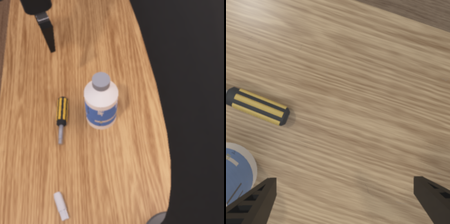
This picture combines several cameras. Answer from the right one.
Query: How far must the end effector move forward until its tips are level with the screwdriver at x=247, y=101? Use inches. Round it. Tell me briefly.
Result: Around 5 inches to go.
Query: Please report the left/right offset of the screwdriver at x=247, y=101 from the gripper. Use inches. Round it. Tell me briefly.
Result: About 3 inches to the left, I think.
